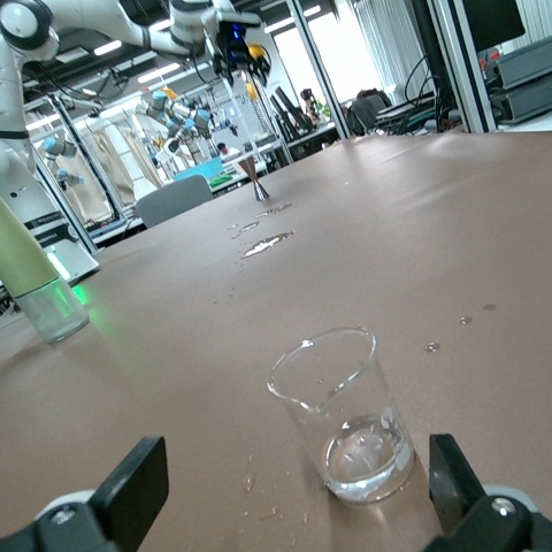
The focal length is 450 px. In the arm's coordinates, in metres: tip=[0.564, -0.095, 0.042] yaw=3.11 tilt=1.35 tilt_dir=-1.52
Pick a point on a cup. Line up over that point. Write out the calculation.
Cup: pixel (378, 447)
Spot straight below the gripper: (347, 531)
Gap right in the picture: about 0.024 m
Gap up in the picture: about 0.016 m
Picture right, in the arm's axes = (cos(yaw), sin(yaw)) = (cos(3.11), sin(3.11)) = (-1.000, 0.032)
Picture up, in the arm's axes = (-sin(yaw), cos(yaw)) = (-0.032, -1.000)
Move = gap right * picture right + gap up * picture up = 0.024 * (-1.000, 0.032) + 0.016 * (-0.032, -1.000) = (-0.025, -0.015) m
New position = tip + move = (0.564, -0.095) + (-0.025, -0.015) = (0.539, -0.110) m
Distance to move = sqrt((-0.025)^2 + (-0.015)^2) = 0.029 m
Already lined up (within 0.02 m)? 0.029 >= 0.02, so no
